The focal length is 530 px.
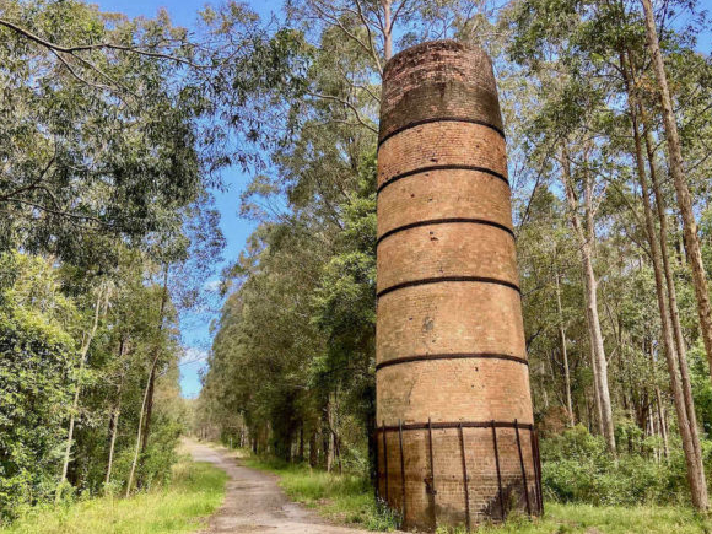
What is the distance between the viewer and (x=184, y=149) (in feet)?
27.3

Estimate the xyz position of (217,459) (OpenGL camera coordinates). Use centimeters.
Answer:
(-1055, -1472, -4064)

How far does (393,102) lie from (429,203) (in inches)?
105

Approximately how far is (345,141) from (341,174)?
1279mm

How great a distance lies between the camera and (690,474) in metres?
10.1

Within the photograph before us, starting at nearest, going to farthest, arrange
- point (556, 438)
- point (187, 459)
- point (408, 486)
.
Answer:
point (408, 486) < point (556, 438) < point (187, 459)

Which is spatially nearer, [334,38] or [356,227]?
[356,227]

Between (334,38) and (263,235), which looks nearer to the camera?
(334,38)

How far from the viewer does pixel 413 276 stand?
10328 mm

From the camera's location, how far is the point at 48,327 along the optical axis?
12.3 m

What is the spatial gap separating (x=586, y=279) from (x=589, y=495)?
8.48m

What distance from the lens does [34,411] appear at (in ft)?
41.3

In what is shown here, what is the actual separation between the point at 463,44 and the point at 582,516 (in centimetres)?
980

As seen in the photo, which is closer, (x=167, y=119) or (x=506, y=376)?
(x=167, y=119)

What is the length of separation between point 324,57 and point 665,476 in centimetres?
1568

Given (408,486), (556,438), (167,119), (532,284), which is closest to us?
(167,119)

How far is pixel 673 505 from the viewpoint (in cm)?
1131

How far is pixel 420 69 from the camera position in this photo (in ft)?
37.2

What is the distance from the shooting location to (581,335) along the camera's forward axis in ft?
102

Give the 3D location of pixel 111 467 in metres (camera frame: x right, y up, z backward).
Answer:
(-7.42, -6.06, -16.11)

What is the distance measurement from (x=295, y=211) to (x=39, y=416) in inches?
476

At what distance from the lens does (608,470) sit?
42.6 ft

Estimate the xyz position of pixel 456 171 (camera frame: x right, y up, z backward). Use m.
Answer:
(2.00, 1.91, -10.58)
